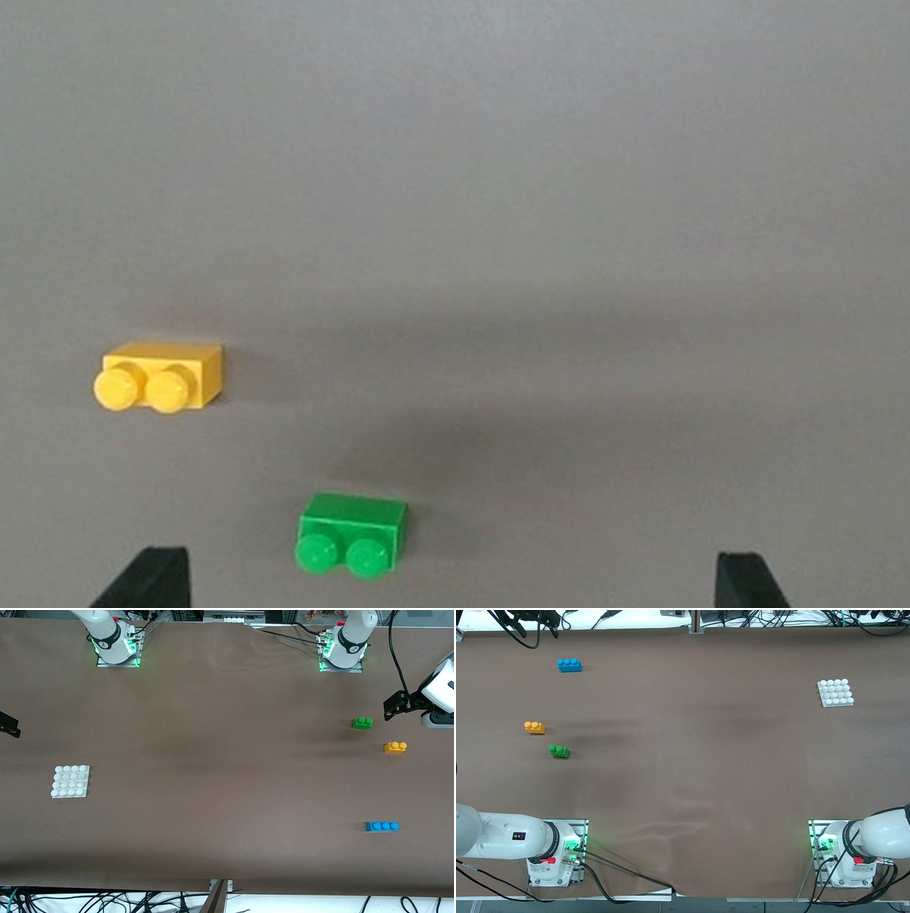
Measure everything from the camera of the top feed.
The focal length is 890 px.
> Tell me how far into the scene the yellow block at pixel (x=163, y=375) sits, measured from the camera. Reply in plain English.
The z-distance from the camera to the yellow block at pixel (x=163, y=375) is 542 mm.
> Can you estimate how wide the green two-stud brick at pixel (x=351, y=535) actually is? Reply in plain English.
The green two-stud brick at pixel (x=351, y=535) is approximately 65 mm in width.
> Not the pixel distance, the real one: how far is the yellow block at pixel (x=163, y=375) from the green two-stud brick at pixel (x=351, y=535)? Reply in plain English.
The 3D distance between the yellow block at pixel (x=163, y=375) and the green two-stud brick at pixel (x=351, y=535) comes to 154 mm.
